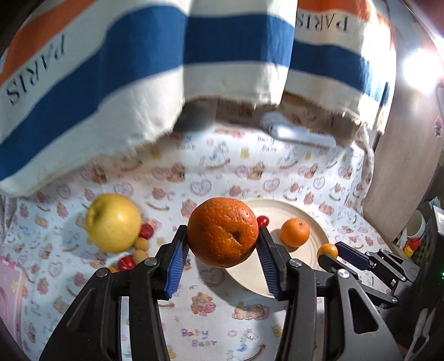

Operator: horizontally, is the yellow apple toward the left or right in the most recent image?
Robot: left
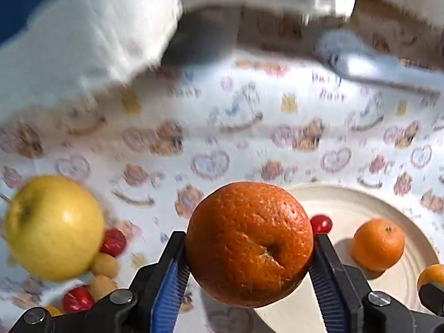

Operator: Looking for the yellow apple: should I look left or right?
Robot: left
